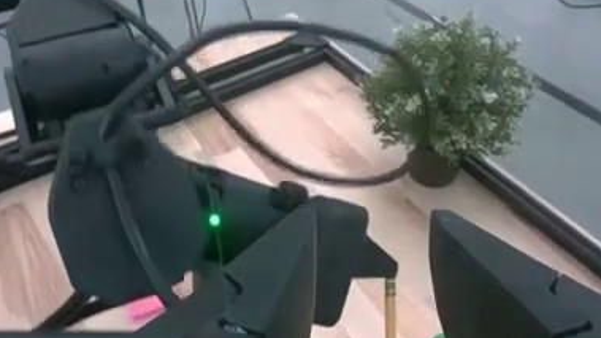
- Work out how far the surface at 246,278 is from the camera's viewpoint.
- About 7.4 centimeters
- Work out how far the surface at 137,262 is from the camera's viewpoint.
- About 22.3 centimeters
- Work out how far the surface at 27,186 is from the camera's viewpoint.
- About 70.8 centimeters
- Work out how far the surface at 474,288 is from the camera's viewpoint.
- About 8.1 centimeters
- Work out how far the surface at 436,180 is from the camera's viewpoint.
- About 66.6 centimeters
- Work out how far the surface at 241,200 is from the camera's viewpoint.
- About 30.7 centimeters
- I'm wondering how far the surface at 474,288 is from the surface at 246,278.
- About 3.6 centimeters
